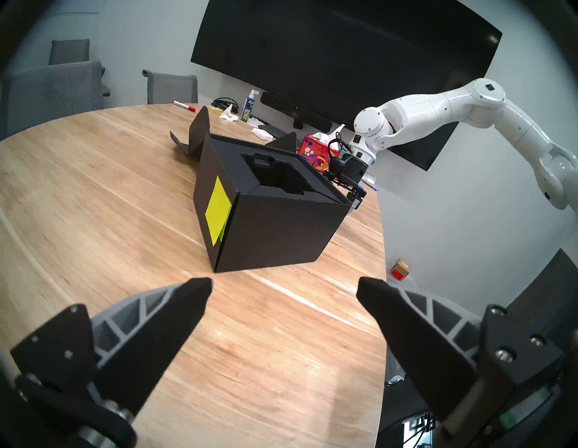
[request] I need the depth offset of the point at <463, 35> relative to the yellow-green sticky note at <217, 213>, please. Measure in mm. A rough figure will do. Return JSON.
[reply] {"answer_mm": 495}
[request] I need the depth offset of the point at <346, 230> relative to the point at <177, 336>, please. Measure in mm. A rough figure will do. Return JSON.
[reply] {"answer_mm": 576}
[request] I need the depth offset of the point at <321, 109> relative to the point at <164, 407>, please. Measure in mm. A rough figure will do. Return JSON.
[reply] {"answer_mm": 1042}
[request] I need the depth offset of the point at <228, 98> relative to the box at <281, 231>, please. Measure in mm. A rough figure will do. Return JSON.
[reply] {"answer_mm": 1072}
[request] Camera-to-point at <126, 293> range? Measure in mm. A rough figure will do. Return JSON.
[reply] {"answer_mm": 261}
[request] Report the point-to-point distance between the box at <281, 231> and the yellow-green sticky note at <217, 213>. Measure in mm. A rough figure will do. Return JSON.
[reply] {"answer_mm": 103}
